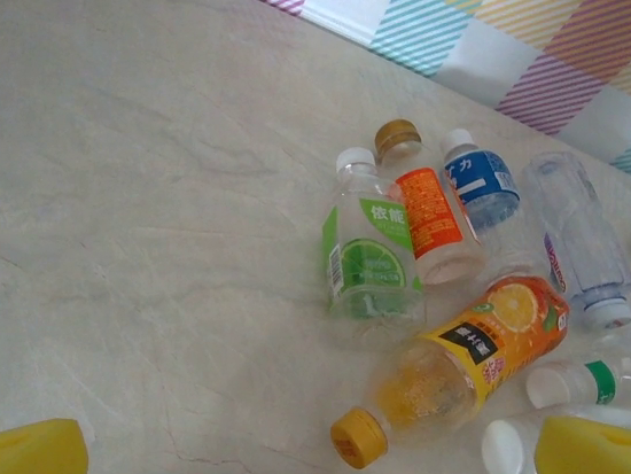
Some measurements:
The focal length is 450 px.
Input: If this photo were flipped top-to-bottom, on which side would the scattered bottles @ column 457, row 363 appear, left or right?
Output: Right.
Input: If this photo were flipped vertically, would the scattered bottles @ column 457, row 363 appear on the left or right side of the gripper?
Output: Right.
